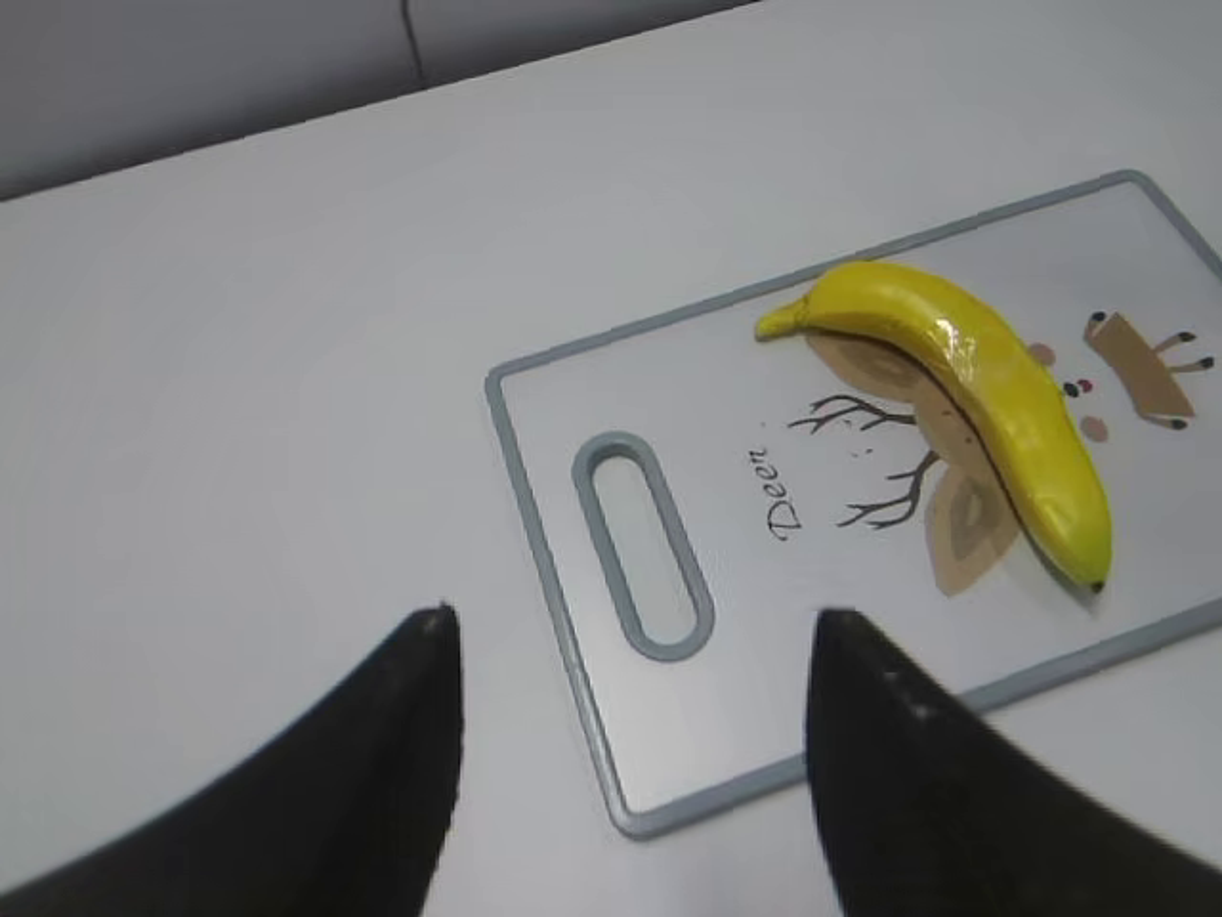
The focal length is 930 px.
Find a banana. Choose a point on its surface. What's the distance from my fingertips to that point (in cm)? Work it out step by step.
Where the fingertips would meet: pixel (632, 684), depth ~ 12.0 cm
Banana: pixel (902, 306), depth ~ 43.0 cm
Forward = object depth - fingertip depth = 43.0 - 12.0 = 31.0 cm
Right of the fingertips ~ 12.9 cm
Down from the fingertips ~ -8.9 cm
Distance = sqrt(forward**2 + right**2 + down**2) = sqrt(31.0**2 + 12.9**2 + (-8.9)**2) = 34.7 cm
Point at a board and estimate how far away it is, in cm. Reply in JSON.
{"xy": [804, 472], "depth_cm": 43.0}
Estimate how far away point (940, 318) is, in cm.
42.1
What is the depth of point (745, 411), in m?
0.449
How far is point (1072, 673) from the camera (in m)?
0.376
